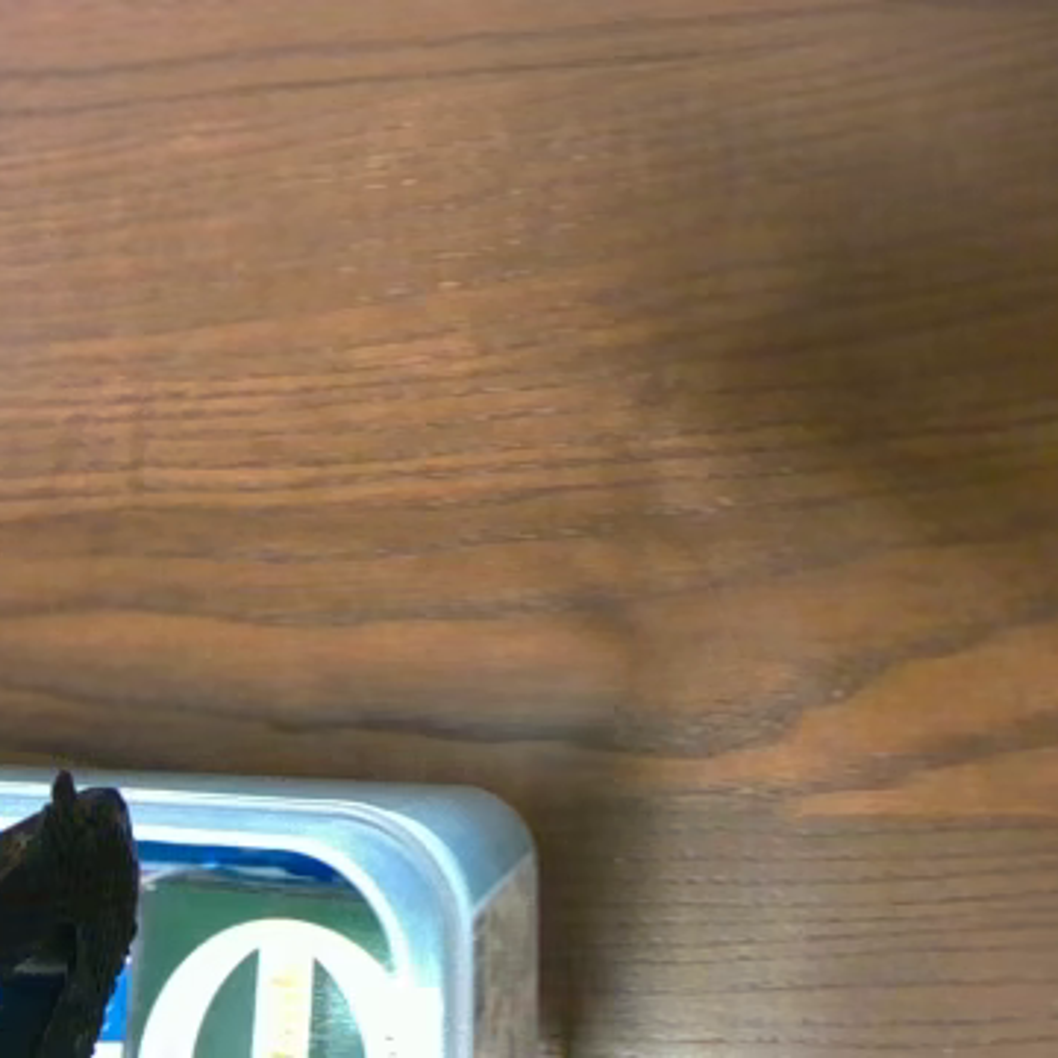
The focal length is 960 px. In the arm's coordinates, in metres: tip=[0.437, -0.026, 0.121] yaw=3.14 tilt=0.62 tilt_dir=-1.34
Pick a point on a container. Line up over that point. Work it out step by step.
Container: at (409, 877)
Where the gripper would land: (702, 772)
Offset right in the image ~ -0.037 m
Offset up in the image ~ -0.009 m
Image right, in the arm's axes = (cos(yaw), sin(yaw)) = (cos(3.14), sin(3.14)) = (-1.000, 0.002)
Image up, in the arm's axes = (-sin(yaw), cos(yaw)) = (-0.002, -1.000)
Move = offset right * image right + offset up * image up = -0.037 * (-1.000, 0.002) + (-0.009) * (-0.002, -1.000) = (0.037, 0.009) m
New position = tip + move = (0.437, -0.026) + (0.037, 0.009) = (0.474, -0.017) m
Length of the move = sqrt(0.037**2 + 0.009**2) = 0.038 m
Lined up before the move (within 0.02 m)? 0.038 >= 0.02, so no
